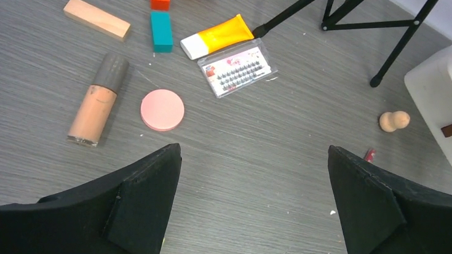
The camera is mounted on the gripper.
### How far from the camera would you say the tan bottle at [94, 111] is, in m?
0.306 m

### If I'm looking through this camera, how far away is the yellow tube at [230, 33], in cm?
41.6 cm

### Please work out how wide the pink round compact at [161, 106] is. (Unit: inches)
2.1 in

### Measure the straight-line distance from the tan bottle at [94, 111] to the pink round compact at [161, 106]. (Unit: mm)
76 mm

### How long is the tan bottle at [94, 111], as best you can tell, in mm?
116 mm

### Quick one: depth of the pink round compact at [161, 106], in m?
0.348 m

